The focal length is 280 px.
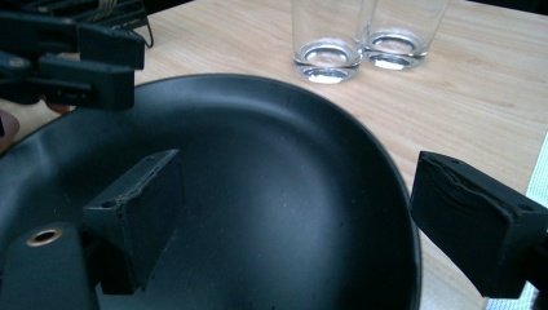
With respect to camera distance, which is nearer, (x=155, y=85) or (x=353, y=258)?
(x=353, y=258)

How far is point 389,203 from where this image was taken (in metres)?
0.125

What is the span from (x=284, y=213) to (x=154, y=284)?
0.216ft

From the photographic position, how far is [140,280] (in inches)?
2.73

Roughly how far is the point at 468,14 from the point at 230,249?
0.425 metres

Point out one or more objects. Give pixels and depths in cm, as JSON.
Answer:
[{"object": "round matte black plate", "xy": [272, 194], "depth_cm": 14.9}]

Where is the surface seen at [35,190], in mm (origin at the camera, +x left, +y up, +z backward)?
(127, -19, -148)

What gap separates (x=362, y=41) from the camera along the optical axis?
0.785 ft

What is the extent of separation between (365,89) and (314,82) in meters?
0.045

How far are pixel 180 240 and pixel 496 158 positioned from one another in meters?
0.206

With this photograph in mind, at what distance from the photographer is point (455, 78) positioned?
257 millimetres

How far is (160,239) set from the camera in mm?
81

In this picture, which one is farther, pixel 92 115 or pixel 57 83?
pixel 92 115

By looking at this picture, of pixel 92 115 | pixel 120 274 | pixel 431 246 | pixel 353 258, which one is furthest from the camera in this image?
pixel 92 115

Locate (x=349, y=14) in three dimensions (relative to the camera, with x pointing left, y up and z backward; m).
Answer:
(-0.058, 0.106, -0.212)

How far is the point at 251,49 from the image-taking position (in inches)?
12.18

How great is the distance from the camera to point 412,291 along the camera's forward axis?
0.096m

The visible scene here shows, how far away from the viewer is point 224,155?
169 mm
